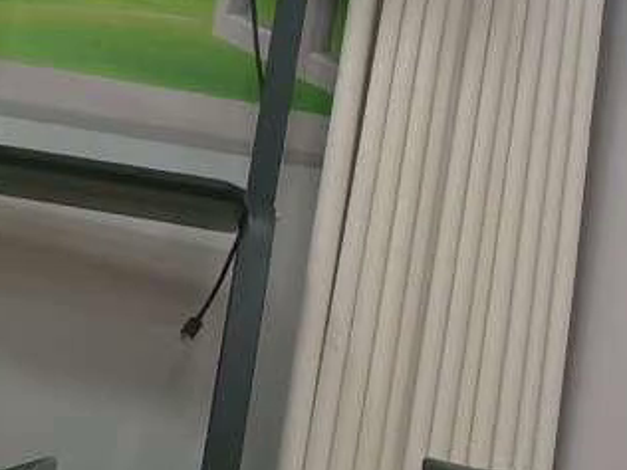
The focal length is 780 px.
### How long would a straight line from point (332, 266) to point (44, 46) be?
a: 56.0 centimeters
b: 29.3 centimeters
a

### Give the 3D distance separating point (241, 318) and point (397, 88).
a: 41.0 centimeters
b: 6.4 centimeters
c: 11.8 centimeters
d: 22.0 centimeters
a

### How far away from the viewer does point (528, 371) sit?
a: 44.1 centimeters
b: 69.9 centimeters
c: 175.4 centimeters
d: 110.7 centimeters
d

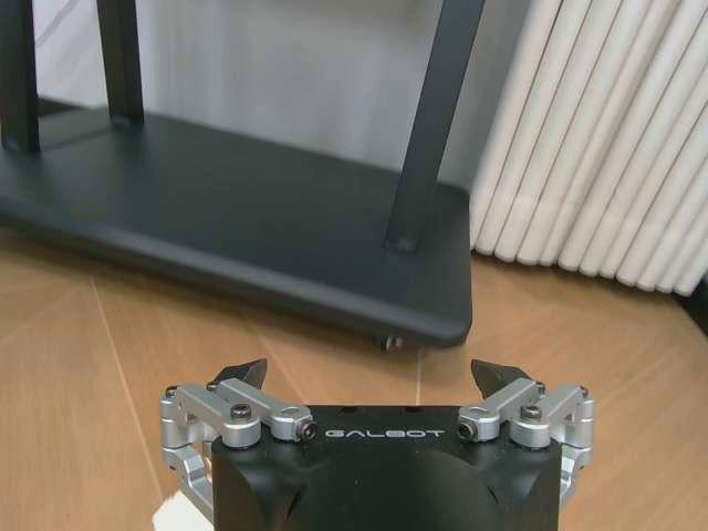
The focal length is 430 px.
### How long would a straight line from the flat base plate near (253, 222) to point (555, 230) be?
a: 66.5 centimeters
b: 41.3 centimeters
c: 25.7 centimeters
b

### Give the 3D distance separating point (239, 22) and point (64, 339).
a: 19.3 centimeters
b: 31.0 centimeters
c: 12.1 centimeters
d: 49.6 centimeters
d

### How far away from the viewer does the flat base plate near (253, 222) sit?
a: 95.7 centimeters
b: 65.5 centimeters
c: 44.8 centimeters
c

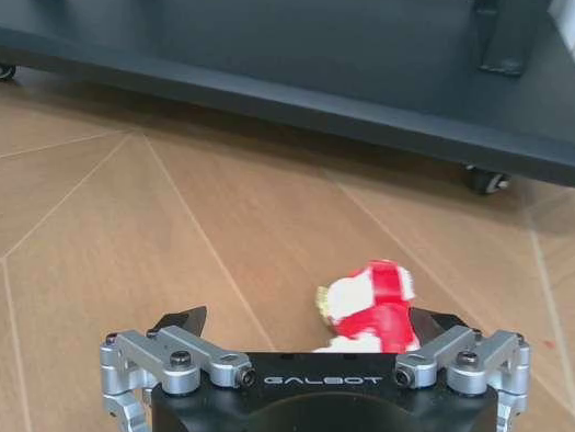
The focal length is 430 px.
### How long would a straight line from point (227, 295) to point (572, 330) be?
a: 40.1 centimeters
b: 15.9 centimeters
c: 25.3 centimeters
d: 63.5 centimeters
c

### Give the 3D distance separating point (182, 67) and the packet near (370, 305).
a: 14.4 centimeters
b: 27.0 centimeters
b

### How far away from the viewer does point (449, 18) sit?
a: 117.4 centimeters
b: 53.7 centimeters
b

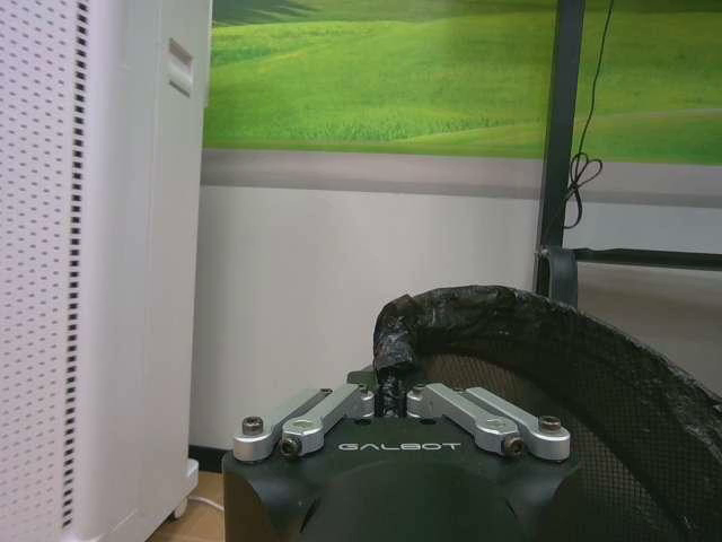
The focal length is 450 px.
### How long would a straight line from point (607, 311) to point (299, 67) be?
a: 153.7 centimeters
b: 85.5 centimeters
b

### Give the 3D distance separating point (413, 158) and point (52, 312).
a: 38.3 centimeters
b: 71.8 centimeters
b

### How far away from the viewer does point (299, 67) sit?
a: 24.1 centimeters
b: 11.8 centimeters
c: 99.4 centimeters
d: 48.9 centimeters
c

